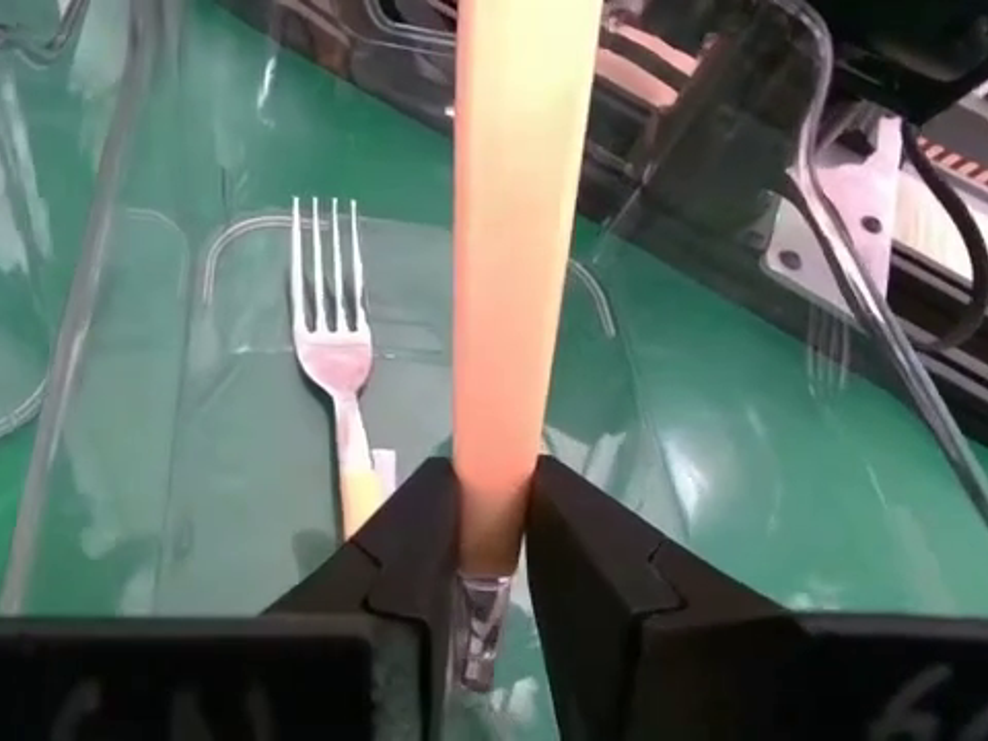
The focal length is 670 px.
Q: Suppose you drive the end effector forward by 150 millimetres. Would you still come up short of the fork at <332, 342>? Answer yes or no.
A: no
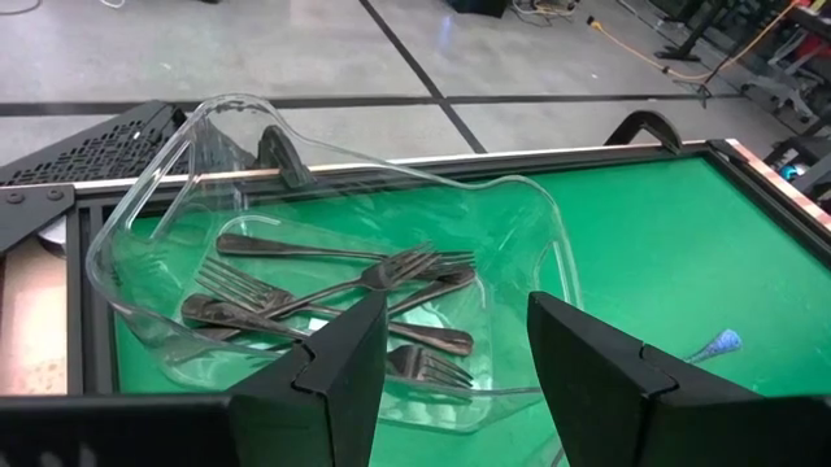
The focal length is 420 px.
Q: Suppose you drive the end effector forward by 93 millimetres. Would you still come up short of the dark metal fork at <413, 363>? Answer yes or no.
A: yes
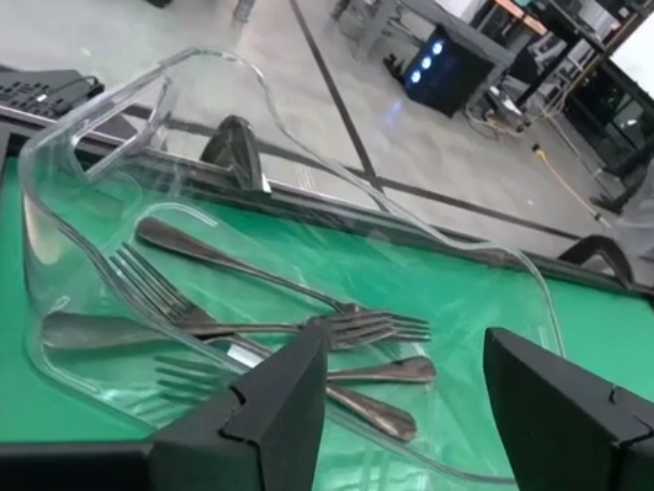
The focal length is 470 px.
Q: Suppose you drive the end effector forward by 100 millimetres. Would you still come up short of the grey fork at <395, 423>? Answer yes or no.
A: yes
